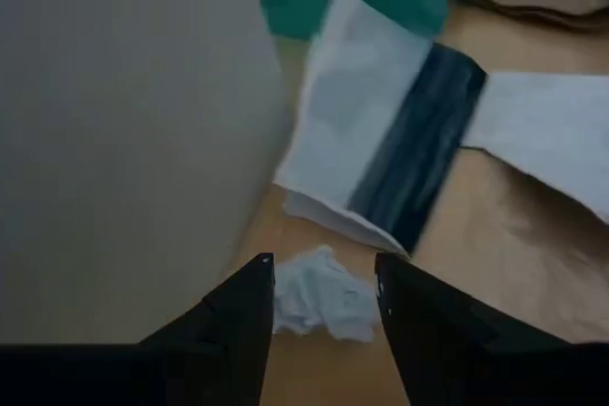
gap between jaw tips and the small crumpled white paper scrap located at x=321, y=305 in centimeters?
1.7

